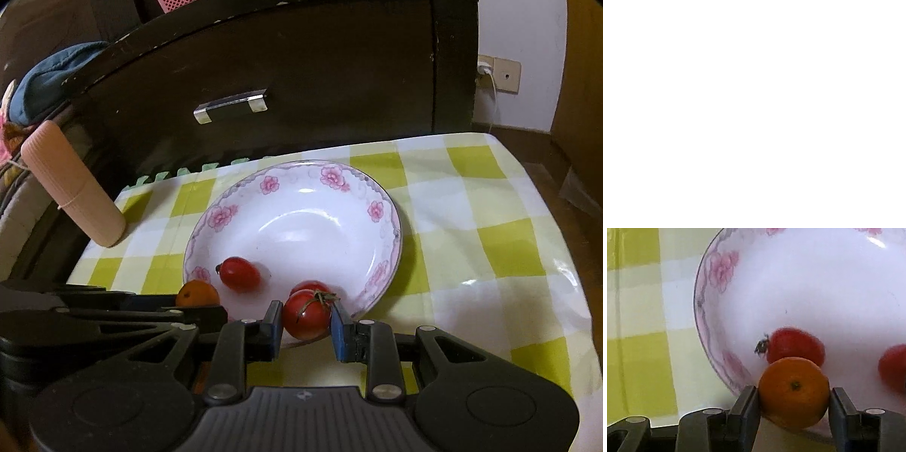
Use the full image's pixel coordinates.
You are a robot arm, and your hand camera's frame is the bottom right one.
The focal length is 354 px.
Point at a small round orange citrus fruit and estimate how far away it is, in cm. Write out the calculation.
Location: (794, 392)
Edge pixels: (789, 357), (800, 430)
Span in pixels = sqrt((800 - 789)^2 + (430 - 357)^2) = 74 px
Real span: about 3.2 cm
Depth = focal length * real span / span in pixels = 354 * 3.2 / 74 = 15.3 cm
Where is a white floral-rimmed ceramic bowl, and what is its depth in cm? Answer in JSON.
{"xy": [836, 279], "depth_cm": 25.0}
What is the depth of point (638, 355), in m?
0.21
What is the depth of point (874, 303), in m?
0.24
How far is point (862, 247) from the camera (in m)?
0.27
